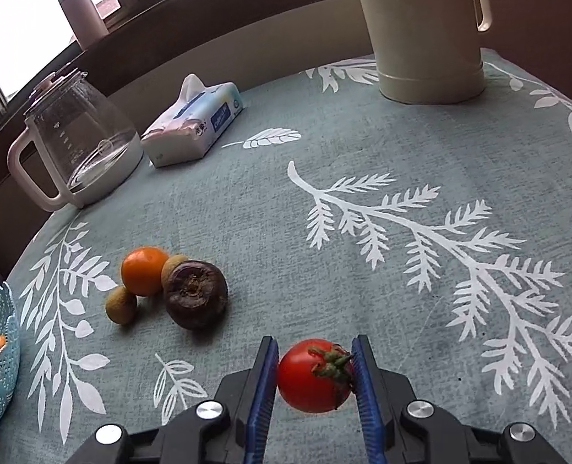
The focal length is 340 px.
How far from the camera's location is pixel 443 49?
27.4 centimetres

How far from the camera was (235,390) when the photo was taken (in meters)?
0.088

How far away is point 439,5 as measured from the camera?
0.801ft

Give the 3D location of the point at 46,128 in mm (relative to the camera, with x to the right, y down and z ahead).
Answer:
(-352, -158, 390)

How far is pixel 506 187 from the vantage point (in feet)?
0.643

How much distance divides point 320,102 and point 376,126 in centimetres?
12.2

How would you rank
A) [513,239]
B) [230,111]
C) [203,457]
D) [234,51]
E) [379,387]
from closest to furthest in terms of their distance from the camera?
1. [203,457]
2. [379,387]
3. [513,239]
4. [230,111]
5. [234,51]

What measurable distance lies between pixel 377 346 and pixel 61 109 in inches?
19.70

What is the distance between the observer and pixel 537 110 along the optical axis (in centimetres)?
23.9

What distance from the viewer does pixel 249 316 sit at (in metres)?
0.199

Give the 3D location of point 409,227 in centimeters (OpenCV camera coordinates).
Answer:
(7.7, -0.4, 20.3)

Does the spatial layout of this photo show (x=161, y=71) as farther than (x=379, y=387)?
Yes

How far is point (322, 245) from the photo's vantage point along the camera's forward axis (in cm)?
21.7

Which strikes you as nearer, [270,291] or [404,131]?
[270,291]

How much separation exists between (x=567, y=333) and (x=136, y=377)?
25.5cm

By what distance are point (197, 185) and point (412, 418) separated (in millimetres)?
303

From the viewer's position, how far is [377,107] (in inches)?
13.20

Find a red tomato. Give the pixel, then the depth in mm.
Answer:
[312,383], 104 mm
